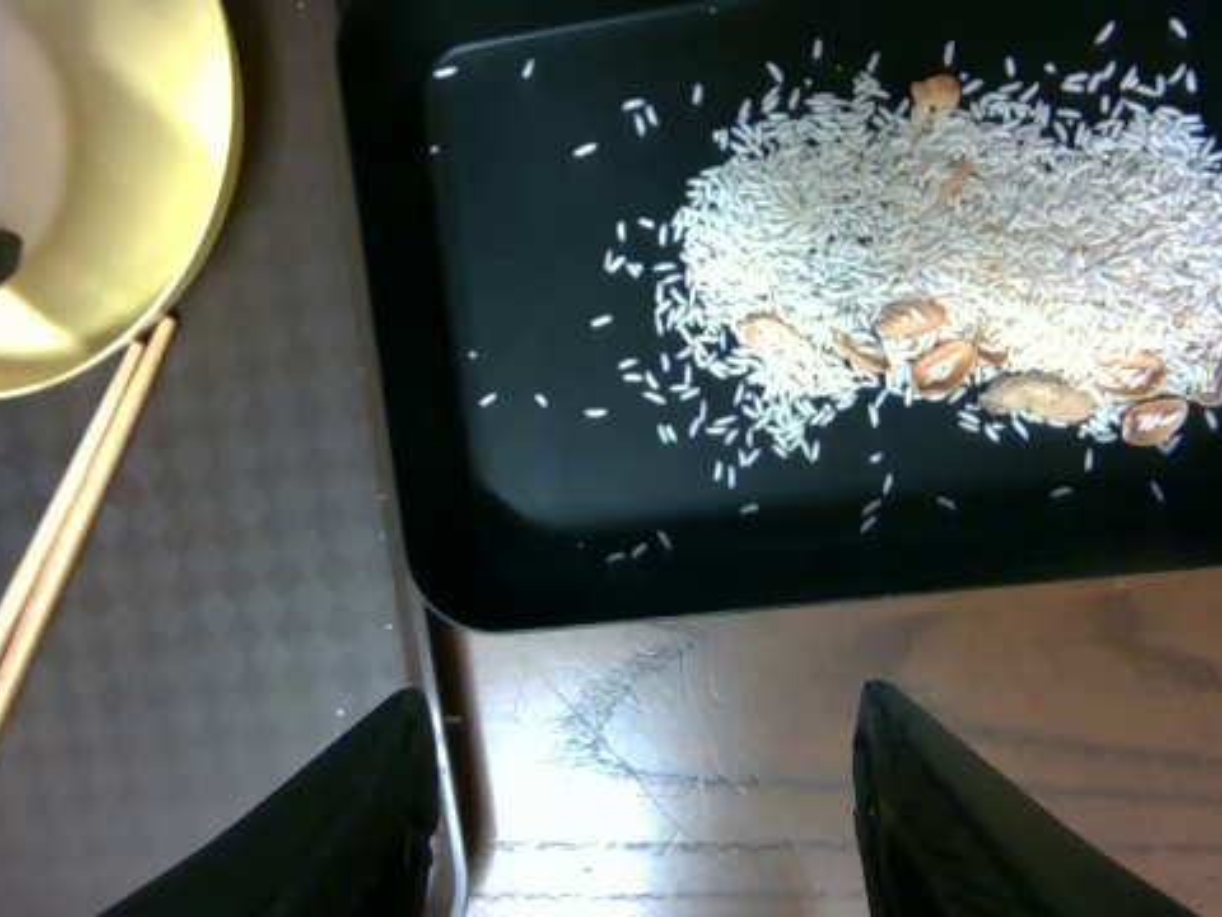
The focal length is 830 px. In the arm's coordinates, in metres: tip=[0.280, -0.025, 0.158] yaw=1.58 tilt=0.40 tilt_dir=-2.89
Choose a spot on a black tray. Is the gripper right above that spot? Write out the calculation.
Black tray: at (538, 487)
Where the gripper would land: (683, 545)
Offset right in the image ≈ -0.046 m
Offset up in the image ≈ 0.017 m
Image right, in the arm's axes = (cos(yaw), sin(yaw)) = (cos(1.58), sin(1.58)) = (-0.009, 1.000)
Image up, in the arm's axes = (-sin(yaw), cos(yaw)) = (-1.000, -0.009)
Move = offset right × image right + offset up × image up = -0.046 × (-0.009, 1.000) + 0.017 × (-1.000, -0.009) = (-0.017, -0.046) m
Target = tip + move = (0.280, -0.025) + (-0.017, -0.046) = (0.263, -0.071) m
Distance to move = √((-0.017)² + (-0.046)²) = 0.049 m
Lined up (within 0.02 m)? 0.049 ≥ 0.02, so no
